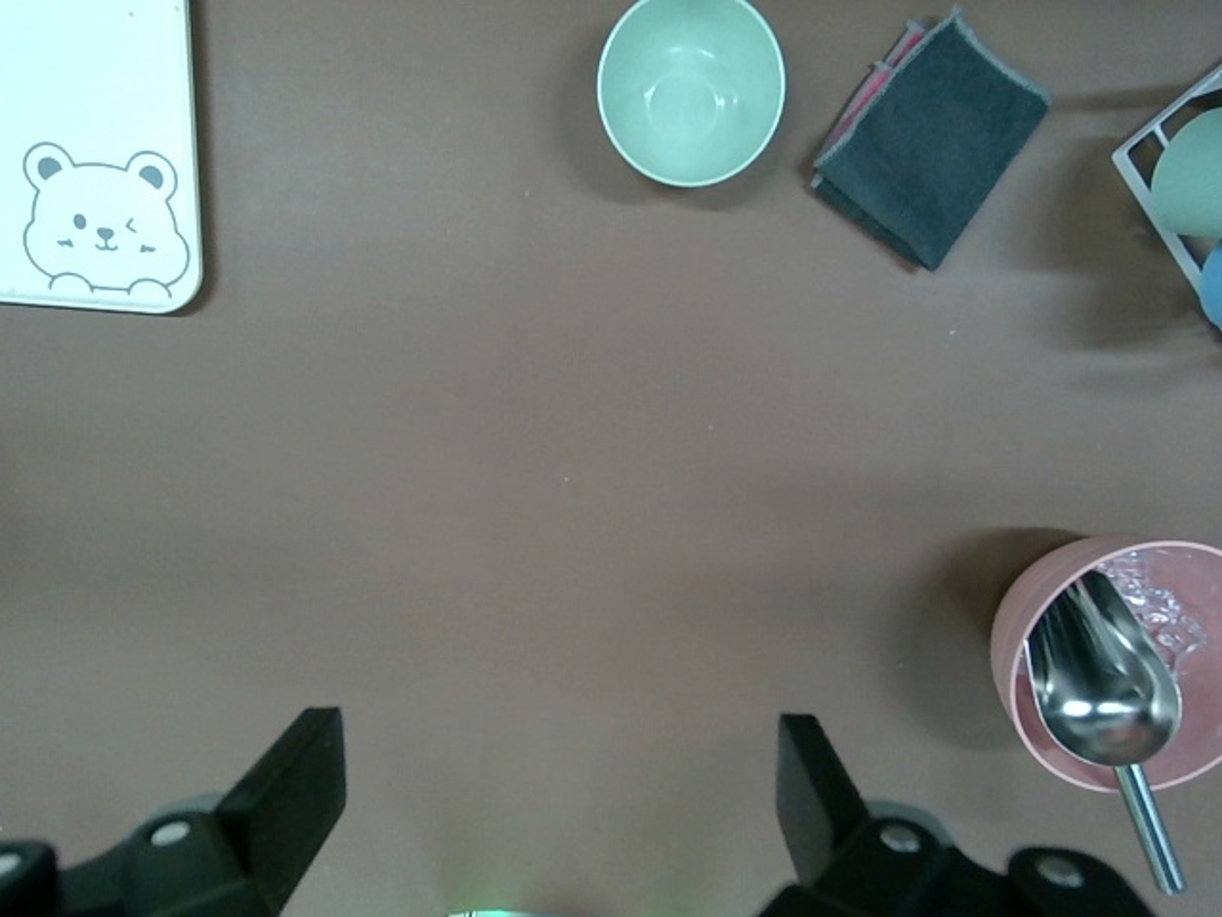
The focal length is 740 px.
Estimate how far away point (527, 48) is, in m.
0.507
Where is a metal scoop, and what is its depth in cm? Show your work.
Location: (1100, 679)
Endpoints: (1092, 761), (1180, 698)
Size in the image = √((1180 − 1092)² + (761 − 698)²) = 108 px
Actual size ≈ 7.5 cm
Distance from the camera = focal length × actual size ÷ size in the image = 740 × 7.5 ÷ 108 = 51.4 cm
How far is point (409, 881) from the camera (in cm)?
65.3
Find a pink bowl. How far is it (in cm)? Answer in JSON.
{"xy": [1186, 568], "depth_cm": 54.3}
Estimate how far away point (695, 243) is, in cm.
53.7
